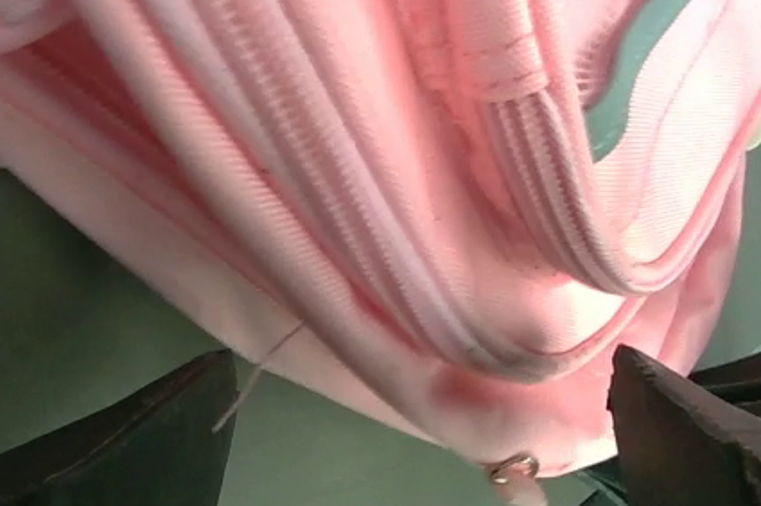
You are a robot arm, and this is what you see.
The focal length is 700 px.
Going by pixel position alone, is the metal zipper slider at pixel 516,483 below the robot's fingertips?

Yep.

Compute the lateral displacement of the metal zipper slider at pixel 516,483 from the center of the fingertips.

It's 2.1 cm to the right.

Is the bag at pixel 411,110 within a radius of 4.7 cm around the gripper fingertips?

Nope

